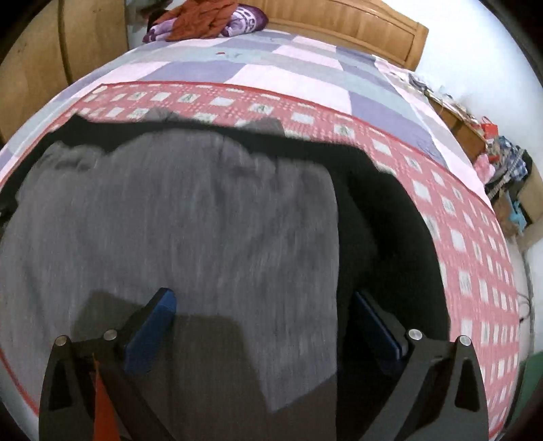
Can you tell how far the spot at 363,146 is from the camera? (Unit: mm) A rough figure will do. Leave out the unit. 291
Camera-to-spot at 316,97 range? (Unit: mm) A rough figure will do. Leave out the unit. 376
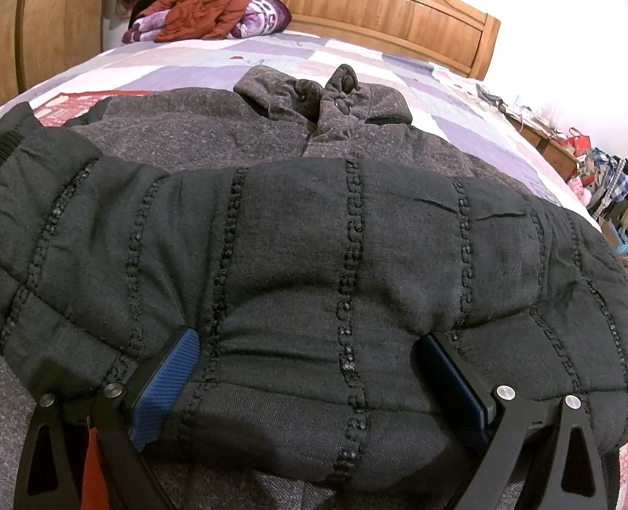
Can you tell how far the spot at 251,107 is from the camera? (Unit: mm) A rough figure will do. Leave out the unit. 191
Camera-to-spot at 522,103 range? (Unit: mm) A rough figure will do. Leave out the unit. 1188
